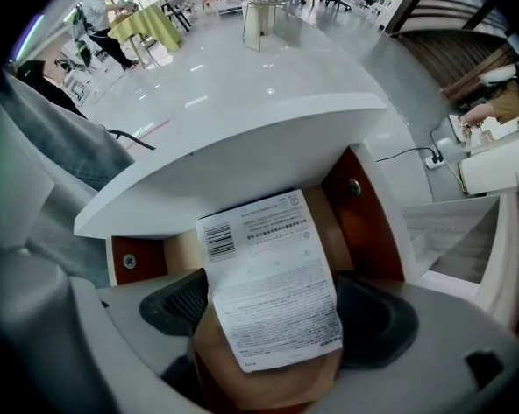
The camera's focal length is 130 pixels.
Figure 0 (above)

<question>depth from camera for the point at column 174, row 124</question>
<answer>roughly 0.793 m</answer>
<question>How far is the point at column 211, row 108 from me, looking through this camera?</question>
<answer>roughly 0.776 m</answer>
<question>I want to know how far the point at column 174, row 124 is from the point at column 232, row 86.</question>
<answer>roughly 0.512 m</answer>
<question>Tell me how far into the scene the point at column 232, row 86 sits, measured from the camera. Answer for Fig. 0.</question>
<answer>roughly 0.781 m</answer>
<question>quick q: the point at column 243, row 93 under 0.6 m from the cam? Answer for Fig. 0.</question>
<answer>no</answer>
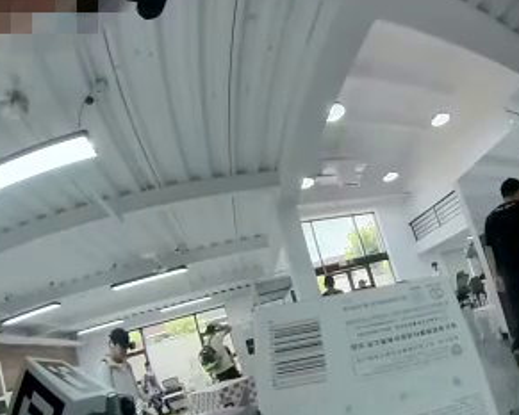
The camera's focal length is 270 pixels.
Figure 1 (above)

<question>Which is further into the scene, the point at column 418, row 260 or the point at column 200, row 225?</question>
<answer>the point at column 418, row 260</answer>
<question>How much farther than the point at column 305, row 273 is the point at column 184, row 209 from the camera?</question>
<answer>roughly 0.553 m</answer>
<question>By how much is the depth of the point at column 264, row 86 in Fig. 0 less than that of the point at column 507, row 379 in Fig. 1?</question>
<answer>0.349 m</answer>
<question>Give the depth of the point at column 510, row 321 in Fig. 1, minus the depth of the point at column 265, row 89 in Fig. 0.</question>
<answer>1.036 m</answer>
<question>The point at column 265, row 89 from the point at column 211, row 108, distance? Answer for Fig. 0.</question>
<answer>roughly 0.395 m</answer>
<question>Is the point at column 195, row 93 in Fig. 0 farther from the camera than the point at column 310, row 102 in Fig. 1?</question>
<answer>no</answer>
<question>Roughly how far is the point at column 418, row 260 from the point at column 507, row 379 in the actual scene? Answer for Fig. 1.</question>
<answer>roughly 4.827 m</answer>
